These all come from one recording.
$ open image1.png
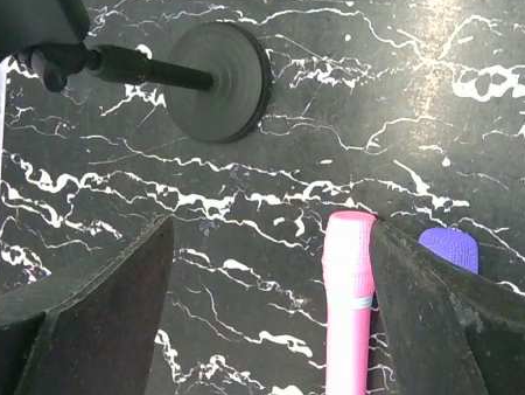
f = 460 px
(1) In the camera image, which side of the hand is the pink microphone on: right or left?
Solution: right
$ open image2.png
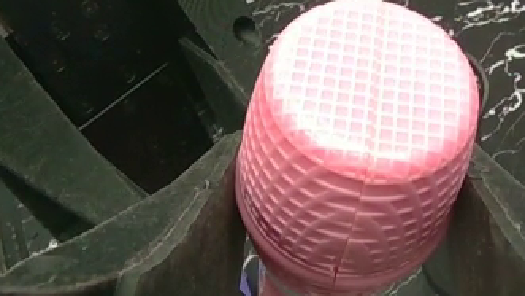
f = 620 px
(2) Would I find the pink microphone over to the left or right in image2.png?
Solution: right
